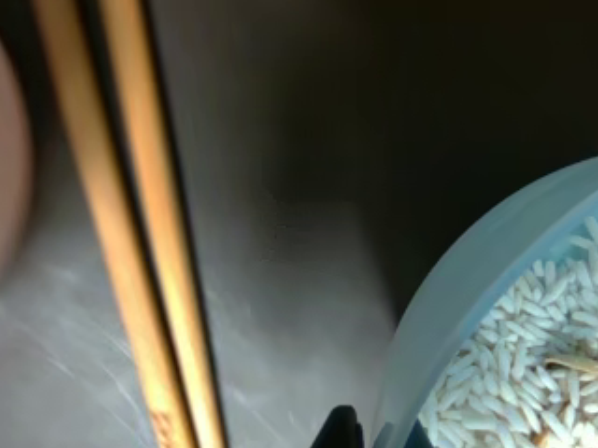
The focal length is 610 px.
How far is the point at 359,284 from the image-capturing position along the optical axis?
14.8cm

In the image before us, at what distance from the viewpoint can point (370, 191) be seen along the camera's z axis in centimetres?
14.4

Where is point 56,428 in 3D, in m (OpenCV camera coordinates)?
(-0.058, 0.050, 0.153)

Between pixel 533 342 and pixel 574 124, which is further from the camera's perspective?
pixel 574 124

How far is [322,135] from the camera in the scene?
0.465 feet

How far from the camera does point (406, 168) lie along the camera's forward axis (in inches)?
5.62

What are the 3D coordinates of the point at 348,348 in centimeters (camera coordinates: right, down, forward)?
(1.3, 3.1, 15.0)

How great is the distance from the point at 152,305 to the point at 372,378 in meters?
0.06

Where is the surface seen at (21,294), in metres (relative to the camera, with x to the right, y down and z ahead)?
(-0.064, 0.016, 0.148)

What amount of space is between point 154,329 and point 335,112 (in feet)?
0.22

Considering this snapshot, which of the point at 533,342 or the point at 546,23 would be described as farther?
the point at 546,23

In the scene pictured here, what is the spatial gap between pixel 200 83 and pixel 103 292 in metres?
0.05

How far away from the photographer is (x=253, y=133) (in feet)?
0.47

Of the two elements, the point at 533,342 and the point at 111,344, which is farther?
the point at 111,344

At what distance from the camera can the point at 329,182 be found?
0.471 ft

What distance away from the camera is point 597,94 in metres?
0.14

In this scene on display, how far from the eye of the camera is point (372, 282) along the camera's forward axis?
147 millimetres

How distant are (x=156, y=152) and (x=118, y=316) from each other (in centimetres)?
4.0

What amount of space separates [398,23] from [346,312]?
69 mm

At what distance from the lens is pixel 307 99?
0.461 feet

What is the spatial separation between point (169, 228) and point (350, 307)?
4.7cm
